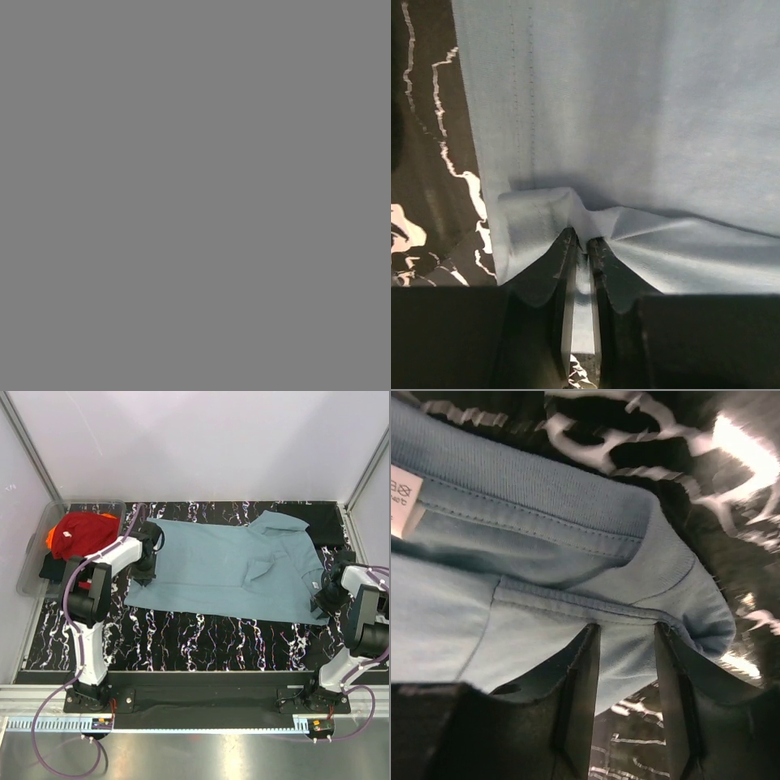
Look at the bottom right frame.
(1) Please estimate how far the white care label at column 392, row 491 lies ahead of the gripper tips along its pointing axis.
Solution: 0.4 inches
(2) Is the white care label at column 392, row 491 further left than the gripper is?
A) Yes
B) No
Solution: A
